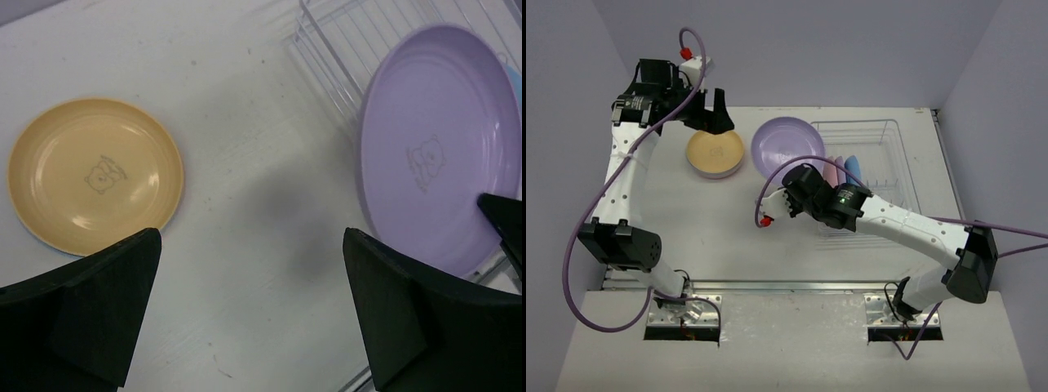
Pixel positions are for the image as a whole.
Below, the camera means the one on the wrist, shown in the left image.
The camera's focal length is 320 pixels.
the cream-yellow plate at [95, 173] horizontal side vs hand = left
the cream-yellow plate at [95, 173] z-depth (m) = 0.425
